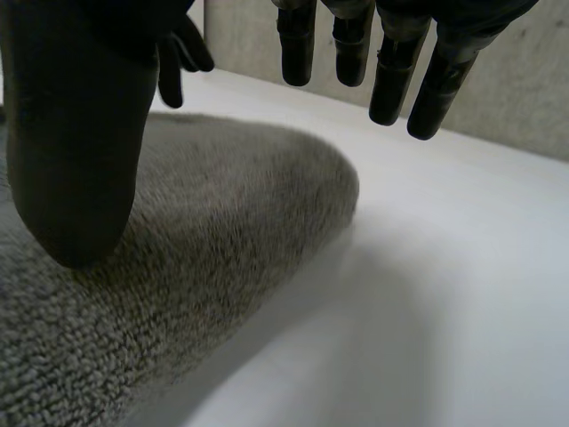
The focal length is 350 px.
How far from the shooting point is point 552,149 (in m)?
0.500

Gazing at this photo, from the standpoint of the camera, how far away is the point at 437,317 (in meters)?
0.235

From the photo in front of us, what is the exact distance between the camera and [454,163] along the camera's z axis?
46.0cm

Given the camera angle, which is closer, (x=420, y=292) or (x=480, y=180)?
(x=420, y=292)

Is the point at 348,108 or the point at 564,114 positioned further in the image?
the point at 348,108

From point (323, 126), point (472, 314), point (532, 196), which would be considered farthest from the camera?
point (323, 126)

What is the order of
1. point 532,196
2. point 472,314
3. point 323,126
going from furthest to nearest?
point 323,126 > point 532,196 > point 472,314

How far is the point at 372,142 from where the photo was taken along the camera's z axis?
19.65 inches

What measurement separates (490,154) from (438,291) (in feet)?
1.103

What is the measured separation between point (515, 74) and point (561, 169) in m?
0.150

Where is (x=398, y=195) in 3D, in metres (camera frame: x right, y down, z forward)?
(0.126, -0.016, 0.376)

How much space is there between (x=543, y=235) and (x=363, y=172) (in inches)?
7.49

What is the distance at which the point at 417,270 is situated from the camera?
0.898 ft

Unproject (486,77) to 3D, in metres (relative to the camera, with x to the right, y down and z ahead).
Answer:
(0.310, -0.200, 0.524)

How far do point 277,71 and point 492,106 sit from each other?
0.429 m

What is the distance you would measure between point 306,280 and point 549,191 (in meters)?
0.353

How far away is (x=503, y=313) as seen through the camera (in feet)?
0.793

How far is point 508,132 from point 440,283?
38.9 cm

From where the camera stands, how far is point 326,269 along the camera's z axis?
264mm

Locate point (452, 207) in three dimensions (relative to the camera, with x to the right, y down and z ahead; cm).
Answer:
(18.0, -0.3, 36.6)

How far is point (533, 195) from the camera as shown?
1.329 feet

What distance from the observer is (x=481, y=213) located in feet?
1.190
